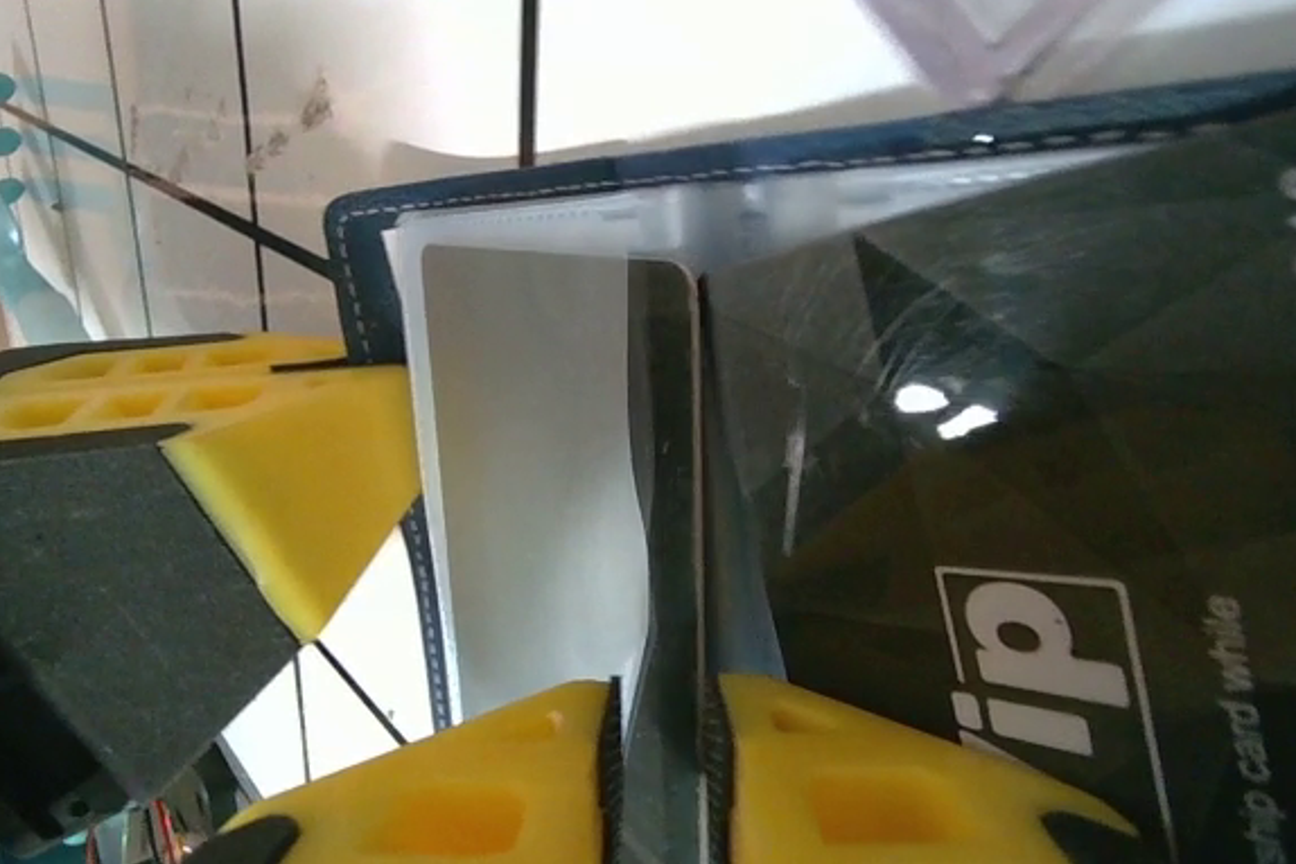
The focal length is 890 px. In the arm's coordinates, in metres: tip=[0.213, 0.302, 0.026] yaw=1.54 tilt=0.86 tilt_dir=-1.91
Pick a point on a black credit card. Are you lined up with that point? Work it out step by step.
Black credit card: at (1053, 524)
Going straight down, the gripper lands at: (702, 703)
Gap right in the image ≈ 0.036 m
Gap up in the image ≈ 0.030 m
Image right, in the arm's axes = (cos(yaw), sin(yaw)) = (cos(1.54), sin(1.54)) = (0.031, 1.000)
Image up, in the arm's axes = (-sin(yaw), cos(yaw)) = (-1.000, 0.031)
Move = gap right × image right + gap up × image up = 0.036 × (0.031, 1.000) + 0.030 × (-1.000, 0.031) = (-0.029, 0.037) m
Goal = tip + move = (0.213, 0.302) + (-0.029, 0.037) = (0.184, 0.339) m
Distance to move = √((-0.029)² + 0.037²) = 0.047 m
Lined up (within 0.02 m)? 0.047 ≥ 0.02, so no
